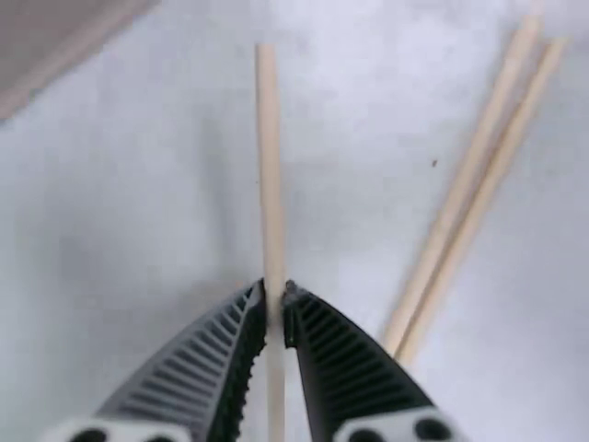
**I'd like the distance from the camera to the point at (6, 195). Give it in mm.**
155 mm

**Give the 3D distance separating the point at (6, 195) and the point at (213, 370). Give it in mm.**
118 mm

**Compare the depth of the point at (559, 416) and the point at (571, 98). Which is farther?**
The point at (559, 416)

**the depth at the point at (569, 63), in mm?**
122 mm

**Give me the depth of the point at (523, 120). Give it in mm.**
128 mm

